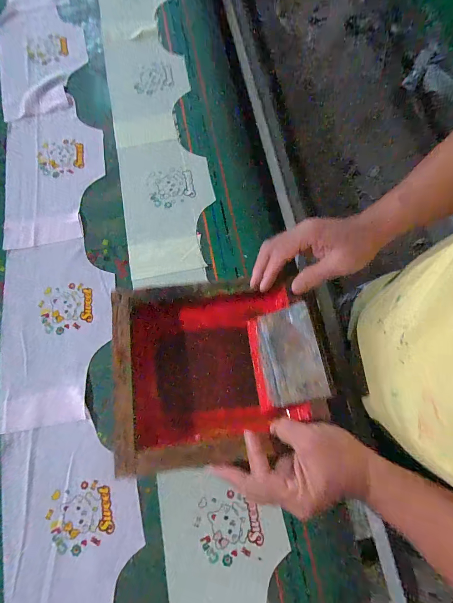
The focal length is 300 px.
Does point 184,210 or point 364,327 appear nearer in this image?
point 364,327

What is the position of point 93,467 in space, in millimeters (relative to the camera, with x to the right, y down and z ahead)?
(-175, 219, 391)

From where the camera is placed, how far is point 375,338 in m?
0.35

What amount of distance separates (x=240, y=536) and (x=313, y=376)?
221 millimetres

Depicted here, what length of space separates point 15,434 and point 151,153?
1.579 feet

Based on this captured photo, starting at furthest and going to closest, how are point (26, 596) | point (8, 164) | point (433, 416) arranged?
point (8, 164)
point (26, 596)
point (433, 416)

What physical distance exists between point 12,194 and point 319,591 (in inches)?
28.92

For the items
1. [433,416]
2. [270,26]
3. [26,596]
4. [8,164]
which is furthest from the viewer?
[8,164]

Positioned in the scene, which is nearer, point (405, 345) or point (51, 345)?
point (405, 345)

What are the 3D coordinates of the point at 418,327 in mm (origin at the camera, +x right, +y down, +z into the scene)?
(193, 26, 299)

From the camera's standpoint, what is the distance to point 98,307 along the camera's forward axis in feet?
1.48

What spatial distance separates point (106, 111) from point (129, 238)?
0.29m

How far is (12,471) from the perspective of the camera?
386 mm

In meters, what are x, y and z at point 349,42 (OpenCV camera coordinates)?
(0.120, -0.253, 0.289)

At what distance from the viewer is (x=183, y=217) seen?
19.43 inches

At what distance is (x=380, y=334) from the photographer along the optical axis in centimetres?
34.6

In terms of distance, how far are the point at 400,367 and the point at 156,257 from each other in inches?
14.34

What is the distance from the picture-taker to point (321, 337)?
36.3 centimetres

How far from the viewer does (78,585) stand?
1.177ft

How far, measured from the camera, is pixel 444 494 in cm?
31.1

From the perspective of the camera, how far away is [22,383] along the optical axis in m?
0.42

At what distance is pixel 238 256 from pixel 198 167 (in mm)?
179

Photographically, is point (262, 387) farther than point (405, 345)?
Yes
